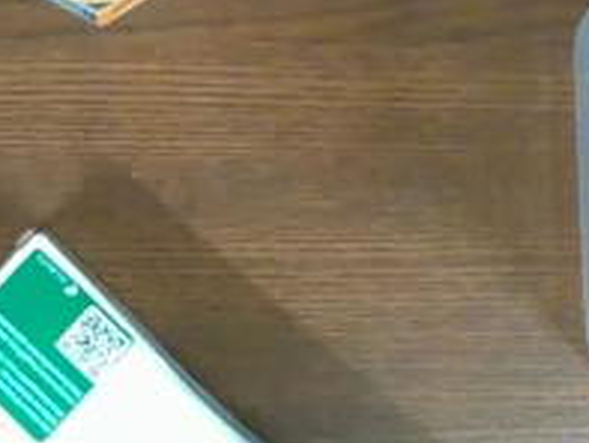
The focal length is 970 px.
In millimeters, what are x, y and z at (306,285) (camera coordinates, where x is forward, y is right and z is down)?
(274, 3, 17)

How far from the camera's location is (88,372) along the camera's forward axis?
0.235m

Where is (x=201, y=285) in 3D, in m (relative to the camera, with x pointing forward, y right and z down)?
(0.269, -0.026, 0.017)

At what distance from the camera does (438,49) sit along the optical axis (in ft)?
0.902

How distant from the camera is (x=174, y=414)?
0.239 meters

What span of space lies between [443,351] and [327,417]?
0.037 meters

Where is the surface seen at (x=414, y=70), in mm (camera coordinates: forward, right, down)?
(274, 33, -43)

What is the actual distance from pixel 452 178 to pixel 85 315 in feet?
0.359

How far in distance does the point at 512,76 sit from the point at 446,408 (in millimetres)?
94

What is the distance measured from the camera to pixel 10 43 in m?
0.256

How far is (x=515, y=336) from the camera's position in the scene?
28.4cm

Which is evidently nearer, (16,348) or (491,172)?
(16,348)

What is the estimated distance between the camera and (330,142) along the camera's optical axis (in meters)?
0.272

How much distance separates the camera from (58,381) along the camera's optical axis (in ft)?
0.769

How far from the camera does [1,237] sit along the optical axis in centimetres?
26.0

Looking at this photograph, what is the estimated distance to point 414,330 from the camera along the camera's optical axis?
0.279 metres

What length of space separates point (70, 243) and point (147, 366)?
1.81 inches

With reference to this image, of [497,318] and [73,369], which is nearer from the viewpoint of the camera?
[73,369]

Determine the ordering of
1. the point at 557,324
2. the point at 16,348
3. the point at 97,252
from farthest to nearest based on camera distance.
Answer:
the point at 557,324
the point at 97,252
the point at 16,348

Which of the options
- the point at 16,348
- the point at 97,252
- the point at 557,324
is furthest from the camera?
the point at 557,324

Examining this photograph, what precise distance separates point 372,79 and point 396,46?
0.038 ft

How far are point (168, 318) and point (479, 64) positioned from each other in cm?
11.2

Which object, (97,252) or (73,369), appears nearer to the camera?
(73,369)
